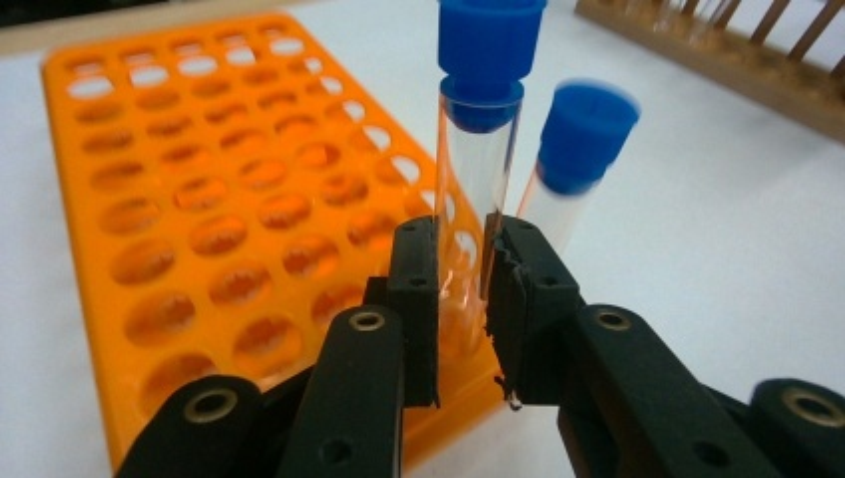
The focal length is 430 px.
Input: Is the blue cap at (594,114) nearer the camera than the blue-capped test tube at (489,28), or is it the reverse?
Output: the blue-capped test tube
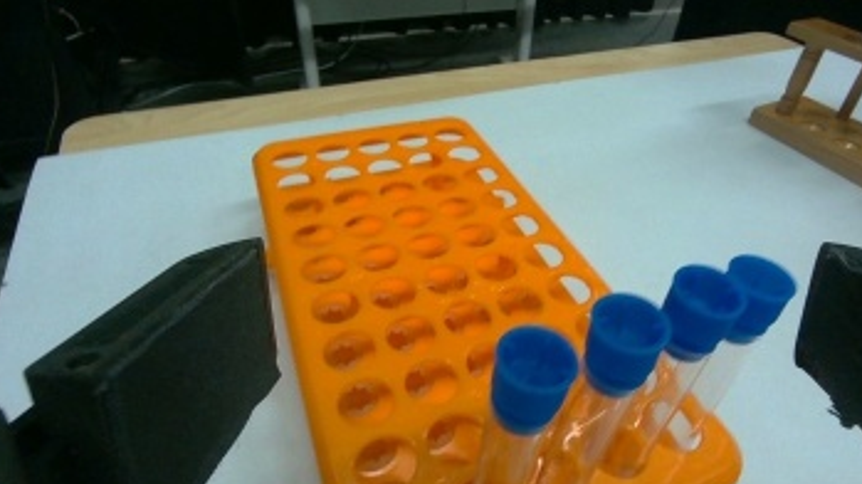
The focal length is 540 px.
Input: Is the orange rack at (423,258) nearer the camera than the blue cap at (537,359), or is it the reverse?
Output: the blue cap
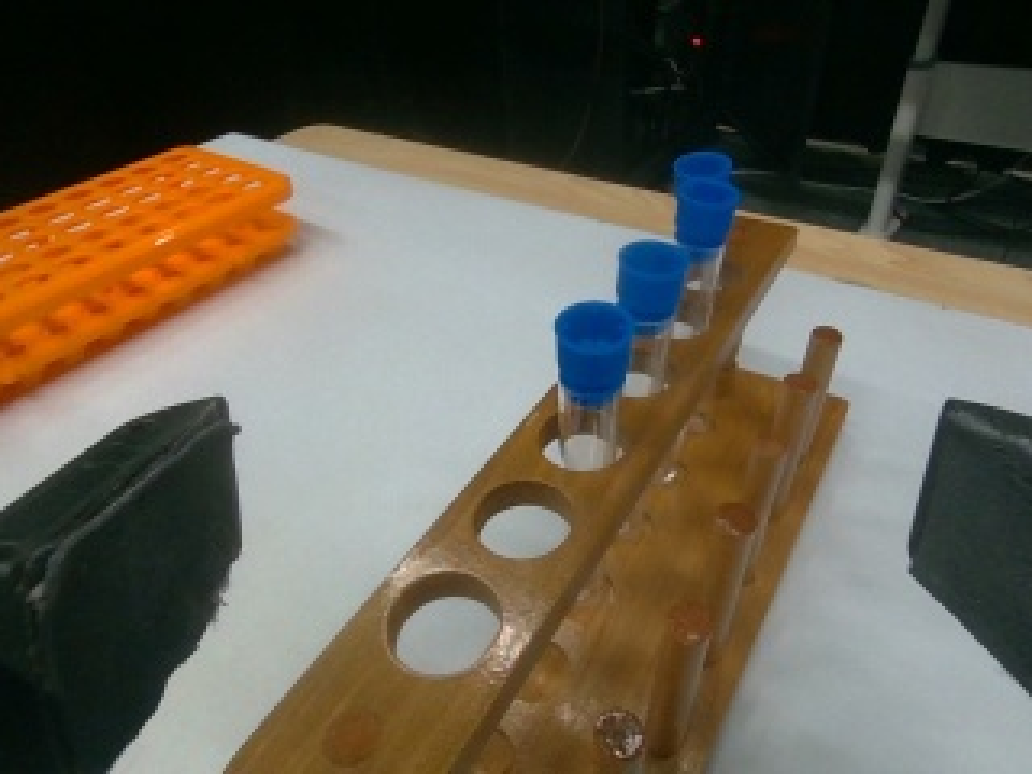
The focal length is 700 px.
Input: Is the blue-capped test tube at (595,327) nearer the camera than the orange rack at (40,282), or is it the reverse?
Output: the blue-capped test tube
